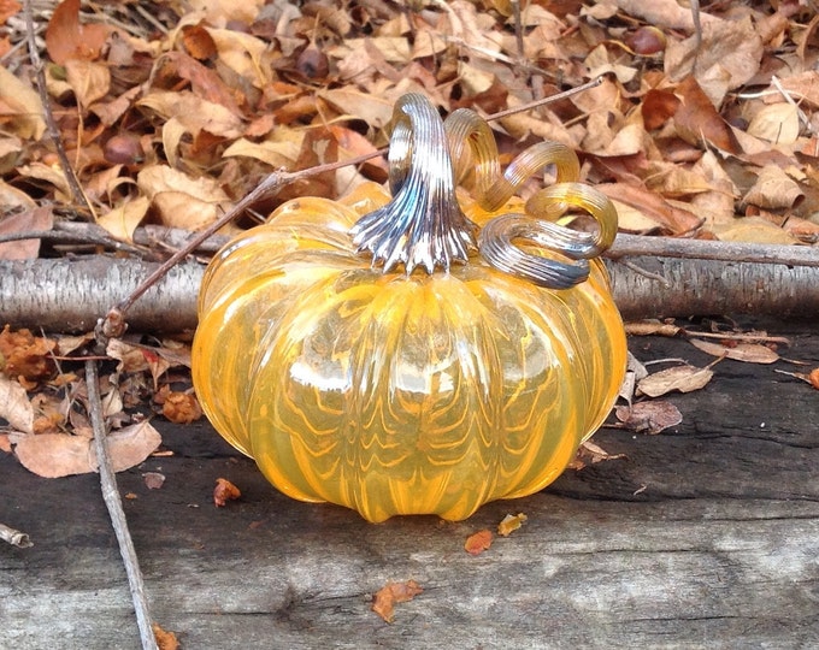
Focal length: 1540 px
sensor-to-thin twig seen at (644, 272) distance (cm):
63
camera depth of the curled glass stem seen at (478, 169) (cm):
55
camera range to the dried leaf seen at (83, 450) (cm):
56
the bare stick seen at (274, 185) distance from viewpoint (cm):
55
